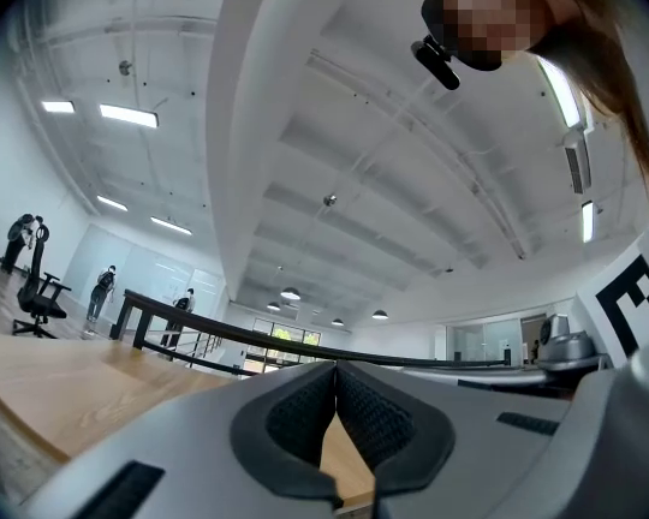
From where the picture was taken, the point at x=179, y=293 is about 14.2 ft away.
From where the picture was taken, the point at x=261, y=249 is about 18.2 ft away.
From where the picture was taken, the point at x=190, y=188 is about 12.3 ft away.
